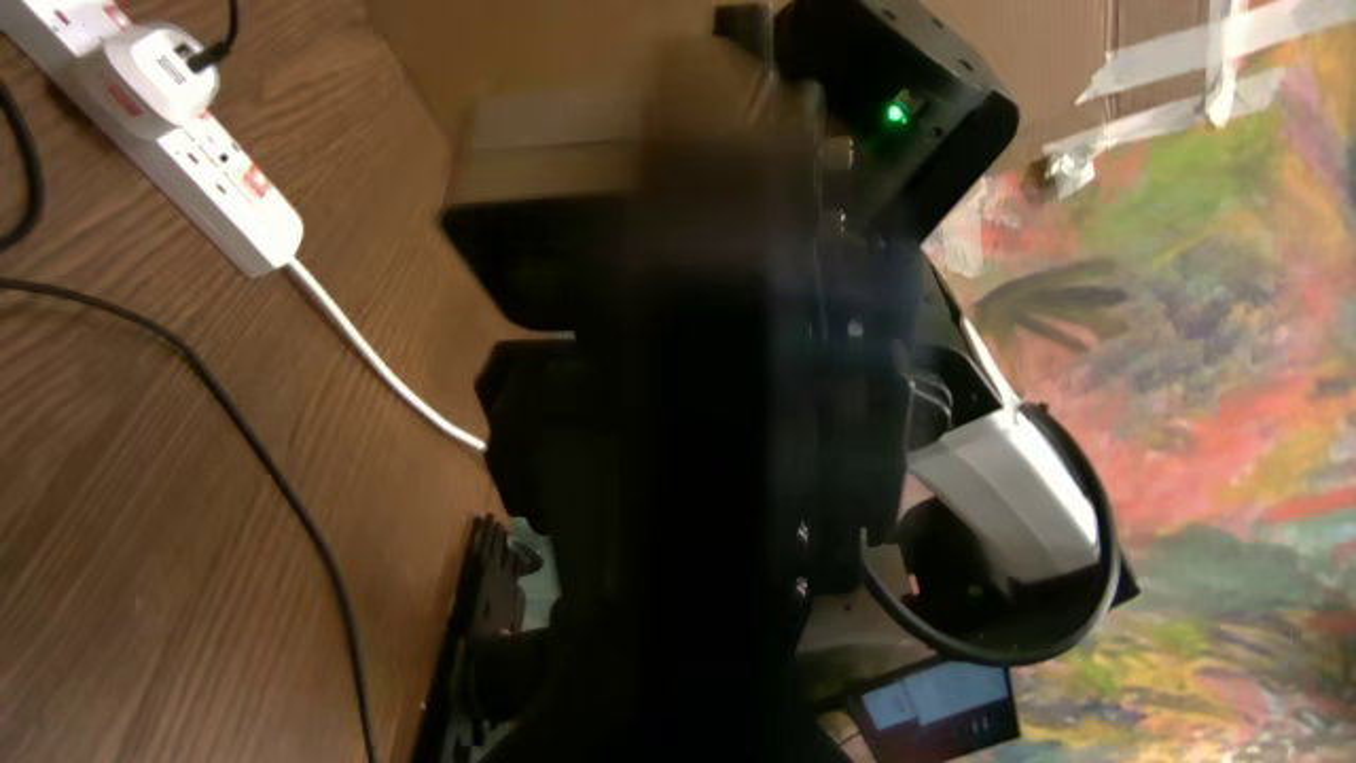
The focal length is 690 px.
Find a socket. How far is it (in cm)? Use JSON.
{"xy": [195, 162], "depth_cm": 43.0}
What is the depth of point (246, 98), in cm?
52.3
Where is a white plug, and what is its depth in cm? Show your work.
Position in the image: (138, 81)
Edge pixels: (109, 111), (198, 42)
Apparent size = √((198 − 109)² + (111 − 42)²) = 113 px
True size ≈ 6.5 cm
Depth = focal length × true size / apparent size = 690 × 6.5 / 113 = 39.7 cm
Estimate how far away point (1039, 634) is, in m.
0.374
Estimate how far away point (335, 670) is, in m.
0.449
